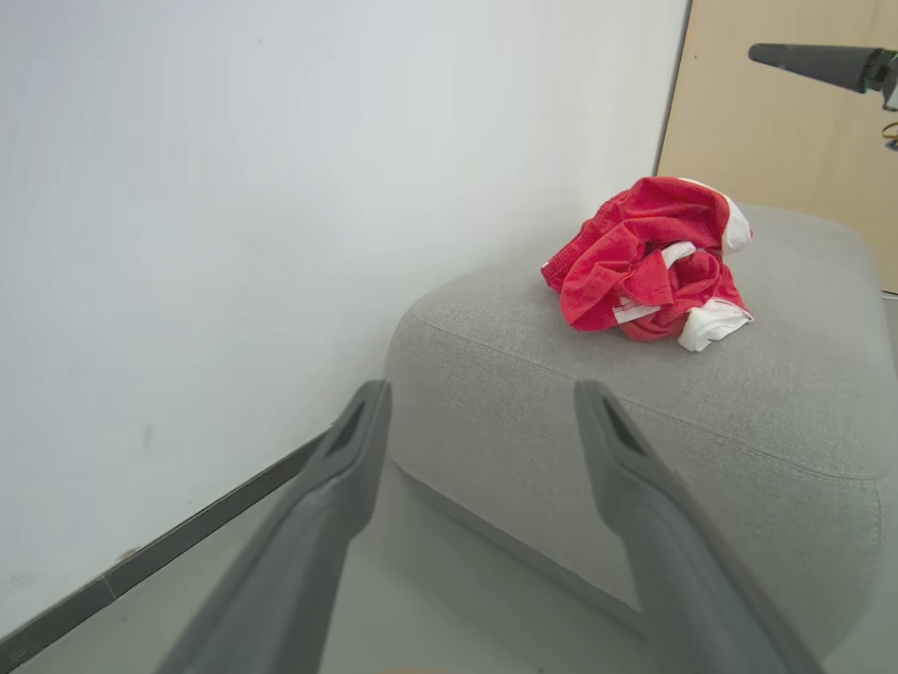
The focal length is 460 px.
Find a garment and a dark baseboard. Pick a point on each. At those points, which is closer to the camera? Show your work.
Garment: pixel (637, 273), depth ≈ 42.2 cm
Dark baseboard: pixel (52, 624), depth ≈ 47.8 cm
Compare the depths: 42.2 < 47.8
Closer: garment
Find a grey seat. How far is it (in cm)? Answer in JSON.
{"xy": [768, 415], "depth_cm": 37.5}
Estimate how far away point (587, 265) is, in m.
0.44
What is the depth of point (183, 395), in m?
0.54
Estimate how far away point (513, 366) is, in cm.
46.5
